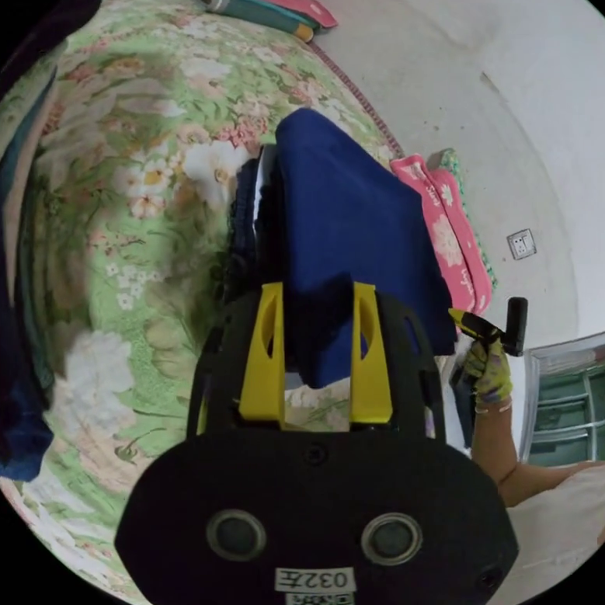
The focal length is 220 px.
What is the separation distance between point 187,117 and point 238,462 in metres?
0.361

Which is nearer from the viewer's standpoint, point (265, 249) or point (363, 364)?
point (363, 364)

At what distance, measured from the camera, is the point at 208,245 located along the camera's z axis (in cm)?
22.2

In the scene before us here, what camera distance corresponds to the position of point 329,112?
1.415ft

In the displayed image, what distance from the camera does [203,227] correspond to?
0.222m

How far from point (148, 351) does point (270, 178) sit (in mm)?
194

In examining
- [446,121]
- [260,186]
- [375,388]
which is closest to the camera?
[375,388]

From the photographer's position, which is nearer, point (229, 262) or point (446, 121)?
point (229, 262)

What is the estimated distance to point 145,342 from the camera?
171 millimetres

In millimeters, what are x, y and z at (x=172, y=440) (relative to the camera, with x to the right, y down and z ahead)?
(-125, 130, 162)

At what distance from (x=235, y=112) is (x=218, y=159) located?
11.8 centimetres

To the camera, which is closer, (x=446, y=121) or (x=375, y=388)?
(x=375, y=388)

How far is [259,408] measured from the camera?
2.61 inches

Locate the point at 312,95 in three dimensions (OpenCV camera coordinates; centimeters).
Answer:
(1.0, -54.2, 41.2)

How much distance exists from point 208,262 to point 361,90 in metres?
0.926

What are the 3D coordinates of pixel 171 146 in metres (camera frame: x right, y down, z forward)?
(-0.167, -0.183, 0.197)

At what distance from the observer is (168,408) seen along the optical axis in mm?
169

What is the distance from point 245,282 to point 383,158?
59.8 centimetres

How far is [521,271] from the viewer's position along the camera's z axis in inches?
20.46

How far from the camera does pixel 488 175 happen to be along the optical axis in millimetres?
472

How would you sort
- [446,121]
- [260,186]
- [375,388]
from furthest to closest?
[446,121] → [260,186] → [375,388]

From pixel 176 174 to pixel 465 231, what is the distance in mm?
765

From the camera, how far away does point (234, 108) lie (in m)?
0.261
